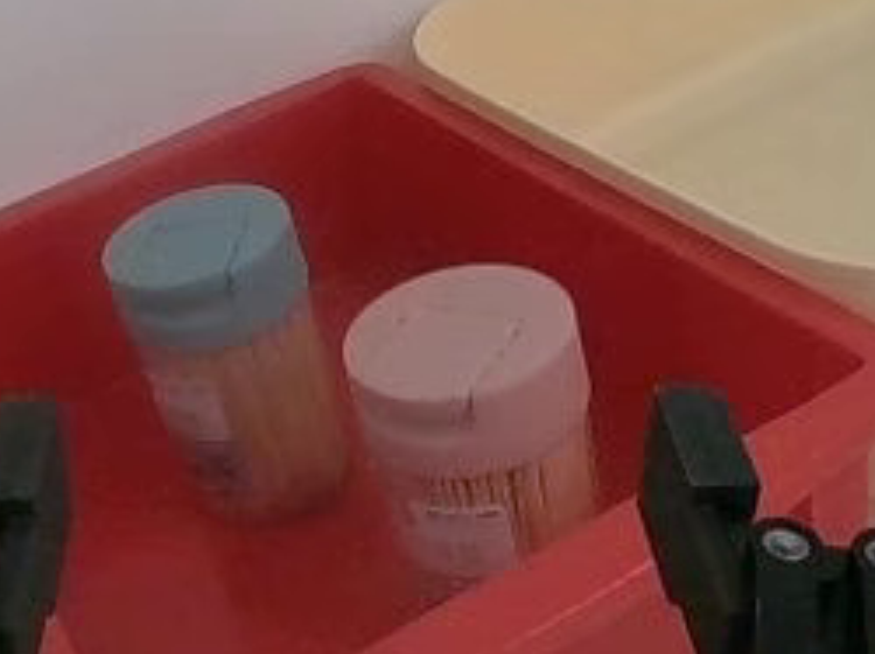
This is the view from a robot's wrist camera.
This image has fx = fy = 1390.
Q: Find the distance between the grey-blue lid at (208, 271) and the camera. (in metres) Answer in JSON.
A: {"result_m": 0.339}
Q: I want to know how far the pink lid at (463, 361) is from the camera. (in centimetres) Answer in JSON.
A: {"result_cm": 28.2}
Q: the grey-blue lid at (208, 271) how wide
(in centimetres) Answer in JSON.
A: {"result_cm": 4.7}
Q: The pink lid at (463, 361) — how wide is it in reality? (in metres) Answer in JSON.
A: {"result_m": 0.046}
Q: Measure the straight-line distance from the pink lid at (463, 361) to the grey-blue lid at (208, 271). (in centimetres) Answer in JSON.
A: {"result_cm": 8.3}
